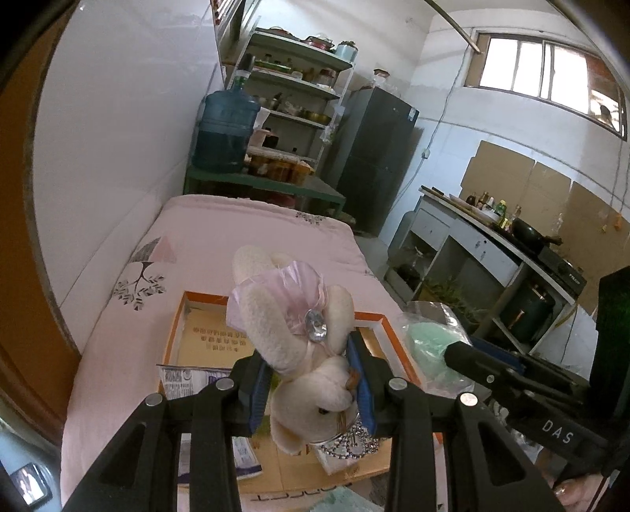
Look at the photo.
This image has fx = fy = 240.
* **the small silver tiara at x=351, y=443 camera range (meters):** 0.090
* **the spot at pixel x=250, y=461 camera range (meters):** 0.159
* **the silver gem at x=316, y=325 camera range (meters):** 0.104
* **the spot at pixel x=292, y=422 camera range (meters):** 0.088
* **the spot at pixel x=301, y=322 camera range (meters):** 0.102
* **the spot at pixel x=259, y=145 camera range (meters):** 1.422
